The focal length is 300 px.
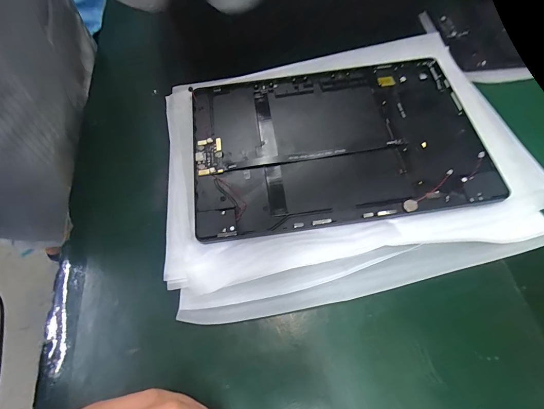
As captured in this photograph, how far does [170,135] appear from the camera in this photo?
265 millimetres

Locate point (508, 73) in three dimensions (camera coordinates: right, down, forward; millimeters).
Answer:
(258, -142, 328)

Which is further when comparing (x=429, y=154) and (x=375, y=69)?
(x=375, y=69)

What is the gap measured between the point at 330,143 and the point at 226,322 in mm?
164

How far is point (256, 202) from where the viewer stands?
0.237m

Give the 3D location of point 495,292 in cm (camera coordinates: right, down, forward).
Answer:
(16.3, 6.4, 21.9)

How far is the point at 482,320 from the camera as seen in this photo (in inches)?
8.43

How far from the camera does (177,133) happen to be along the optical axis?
10.37 inches

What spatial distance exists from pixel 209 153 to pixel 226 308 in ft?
0.417

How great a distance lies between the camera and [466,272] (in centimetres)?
21.9

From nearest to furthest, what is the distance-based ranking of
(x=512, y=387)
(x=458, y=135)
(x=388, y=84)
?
(x=512, y=387), (x=458, y=135), (x=388, y=84)

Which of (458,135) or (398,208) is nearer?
(398,208)

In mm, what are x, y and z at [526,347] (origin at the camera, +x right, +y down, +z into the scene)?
(175, 99, 207)

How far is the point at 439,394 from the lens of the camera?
7.79 inches

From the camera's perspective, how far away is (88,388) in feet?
0.674

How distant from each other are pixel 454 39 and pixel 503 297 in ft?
0.960

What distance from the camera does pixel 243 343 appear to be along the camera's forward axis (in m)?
0.215

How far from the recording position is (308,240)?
22.0 cm

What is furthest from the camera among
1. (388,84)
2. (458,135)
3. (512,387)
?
(388,84)

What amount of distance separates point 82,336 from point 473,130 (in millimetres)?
348

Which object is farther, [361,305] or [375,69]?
[375,69]

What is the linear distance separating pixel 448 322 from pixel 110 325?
0.247 metres

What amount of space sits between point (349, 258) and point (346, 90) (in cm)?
15.8
